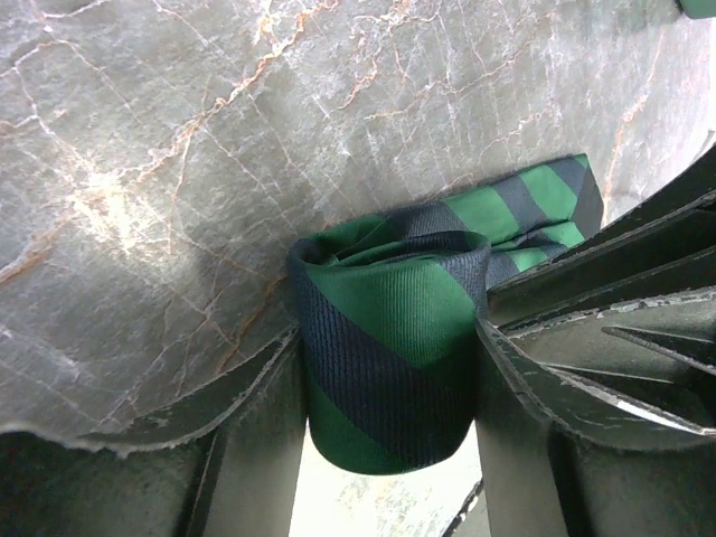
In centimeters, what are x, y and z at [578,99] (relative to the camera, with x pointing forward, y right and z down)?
(27.7, 13.1, -10.1)

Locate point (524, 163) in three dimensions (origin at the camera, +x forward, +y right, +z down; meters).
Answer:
(0.241, 0.085, -0.054)

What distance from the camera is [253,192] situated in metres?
0.138

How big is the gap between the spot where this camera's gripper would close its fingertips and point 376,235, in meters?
0.032

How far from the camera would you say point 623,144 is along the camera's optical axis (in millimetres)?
341

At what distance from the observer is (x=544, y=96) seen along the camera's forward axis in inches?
9.74

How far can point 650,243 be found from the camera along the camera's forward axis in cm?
14.8

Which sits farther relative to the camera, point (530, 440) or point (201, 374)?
point (201, 374)

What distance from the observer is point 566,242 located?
253 millimetres

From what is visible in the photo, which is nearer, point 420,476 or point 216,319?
point 216,319

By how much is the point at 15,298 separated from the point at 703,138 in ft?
2.138

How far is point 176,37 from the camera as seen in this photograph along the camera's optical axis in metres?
0.118

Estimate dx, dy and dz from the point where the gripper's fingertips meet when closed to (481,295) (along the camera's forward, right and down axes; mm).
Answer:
(-20, 23, -12)

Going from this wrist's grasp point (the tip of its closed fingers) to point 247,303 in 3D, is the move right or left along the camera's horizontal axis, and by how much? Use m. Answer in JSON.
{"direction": "left", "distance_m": 0.042}

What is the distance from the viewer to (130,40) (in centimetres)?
11.2

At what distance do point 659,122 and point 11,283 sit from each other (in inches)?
18.17

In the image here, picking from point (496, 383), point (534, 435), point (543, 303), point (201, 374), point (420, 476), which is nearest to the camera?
point (534, 435)

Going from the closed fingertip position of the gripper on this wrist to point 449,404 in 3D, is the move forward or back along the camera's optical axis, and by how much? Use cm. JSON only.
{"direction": "back", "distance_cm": 2.4}

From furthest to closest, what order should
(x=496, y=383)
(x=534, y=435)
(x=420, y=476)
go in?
1. (x=420, y=476)
2. (x=496, y=383)
3. (x=534, y=435)

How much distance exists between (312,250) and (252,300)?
0.023 metres

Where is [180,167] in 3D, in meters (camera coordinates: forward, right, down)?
(0.123, -0.043, -0.025)

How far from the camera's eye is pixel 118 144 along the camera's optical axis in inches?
4.44

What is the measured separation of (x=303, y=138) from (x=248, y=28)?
0.032 meters

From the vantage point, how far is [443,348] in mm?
120

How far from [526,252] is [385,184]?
3.50 inches

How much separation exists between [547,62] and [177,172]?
0.678 ft
